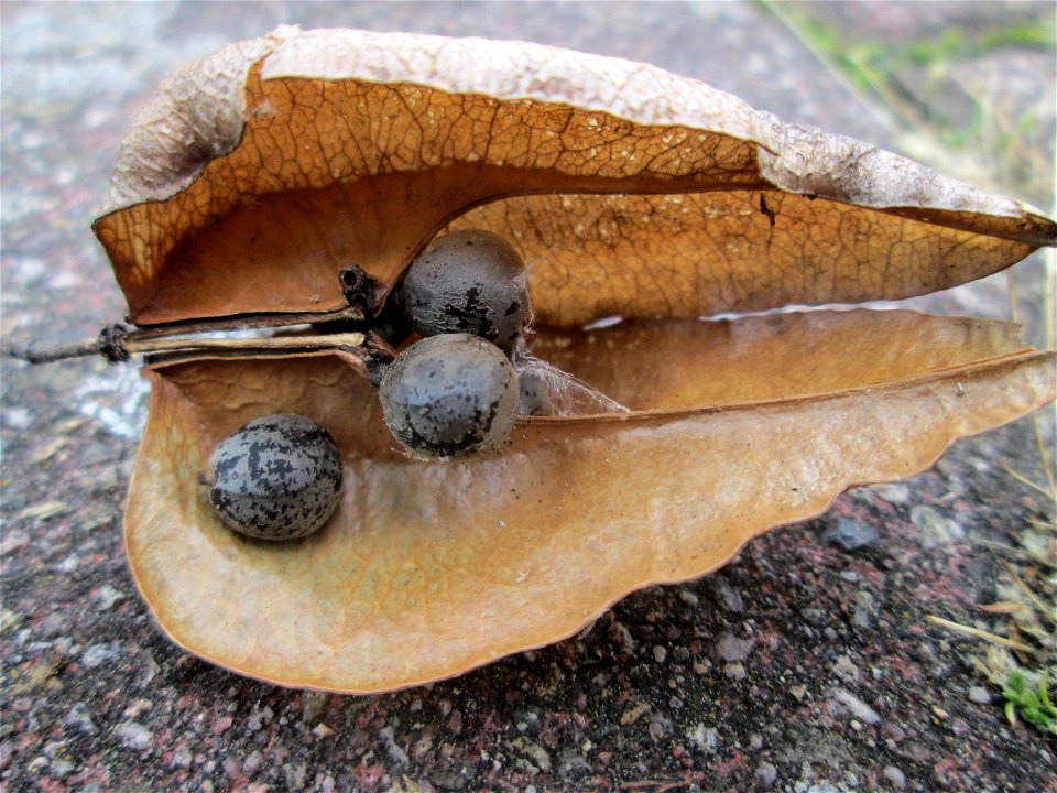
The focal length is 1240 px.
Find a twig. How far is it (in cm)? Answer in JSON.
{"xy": [978, 633], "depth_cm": 6.4}
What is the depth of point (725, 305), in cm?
6.6
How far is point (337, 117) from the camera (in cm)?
5.9
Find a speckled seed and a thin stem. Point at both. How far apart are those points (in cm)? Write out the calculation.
Speckled seed: pixel (450, 397), depth ≈ 5.7 cm
Thin stem: pixel (247, 344), depth ≈ 6.5 cm
Gap in the image plane ≈ 1.1 cm
Depth gap = 6.5 - 5.7 = 0.8 cm
Straight-line distance = √(gap in the image plane² + depth gap²) = √(1.1² + 0.8²) = 1.4 cm
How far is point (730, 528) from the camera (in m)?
0.058
